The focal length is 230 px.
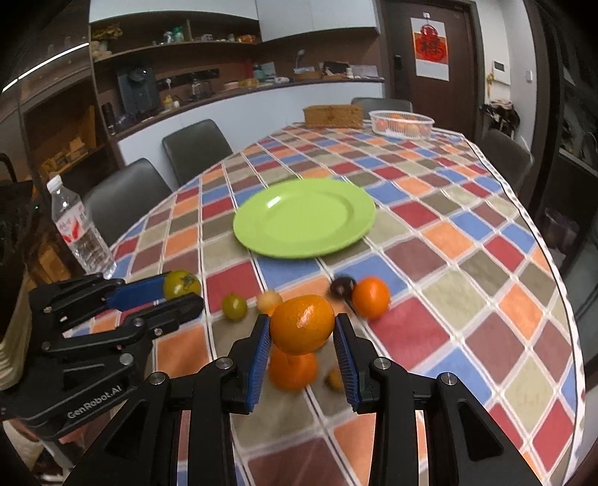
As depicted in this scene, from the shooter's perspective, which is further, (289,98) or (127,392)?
(289,98)

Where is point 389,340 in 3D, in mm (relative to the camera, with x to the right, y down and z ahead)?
(83, 78, 199)

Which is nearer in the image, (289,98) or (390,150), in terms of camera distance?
(390,150)

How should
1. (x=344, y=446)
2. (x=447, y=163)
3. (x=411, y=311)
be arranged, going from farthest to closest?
(x=447, y=163) → (x=411, y=311) → (x=344, y=446)

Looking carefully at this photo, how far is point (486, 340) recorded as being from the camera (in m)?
0.17

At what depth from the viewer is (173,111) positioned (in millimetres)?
888

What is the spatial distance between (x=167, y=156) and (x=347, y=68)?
5.592ft

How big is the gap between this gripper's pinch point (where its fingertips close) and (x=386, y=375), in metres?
0.07

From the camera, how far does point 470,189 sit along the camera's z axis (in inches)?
15.53

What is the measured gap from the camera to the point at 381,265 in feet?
0.89

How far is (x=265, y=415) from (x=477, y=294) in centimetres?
26.3

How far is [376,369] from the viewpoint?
74 millimetres

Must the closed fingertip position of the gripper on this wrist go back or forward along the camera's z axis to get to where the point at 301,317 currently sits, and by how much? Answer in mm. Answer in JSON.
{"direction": "back", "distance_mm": 20}

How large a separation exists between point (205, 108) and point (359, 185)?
119.0 cm

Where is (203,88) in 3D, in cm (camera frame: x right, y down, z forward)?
(-74.4, -127.2, 127.4)

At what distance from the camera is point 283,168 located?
0.56 meters

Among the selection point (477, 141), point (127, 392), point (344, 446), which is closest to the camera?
point (127, 392)

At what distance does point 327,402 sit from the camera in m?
0.17

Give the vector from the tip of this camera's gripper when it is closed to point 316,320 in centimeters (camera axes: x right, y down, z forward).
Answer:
(0.6, -0.6, -2.0)

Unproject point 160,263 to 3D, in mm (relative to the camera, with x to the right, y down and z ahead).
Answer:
(-235, 10, 332)

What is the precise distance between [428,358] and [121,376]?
8.93 inches

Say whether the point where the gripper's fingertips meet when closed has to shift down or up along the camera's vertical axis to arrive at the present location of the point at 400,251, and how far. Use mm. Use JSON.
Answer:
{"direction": "up", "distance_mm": 45}

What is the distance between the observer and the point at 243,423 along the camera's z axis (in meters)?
0.15

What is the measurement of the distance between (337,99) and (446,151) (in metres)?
1.45

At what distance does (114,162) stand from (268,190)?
97.6 cm

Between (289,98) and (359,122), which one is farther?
(289,98)

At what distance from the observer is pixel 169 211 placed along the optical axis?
1.568ft
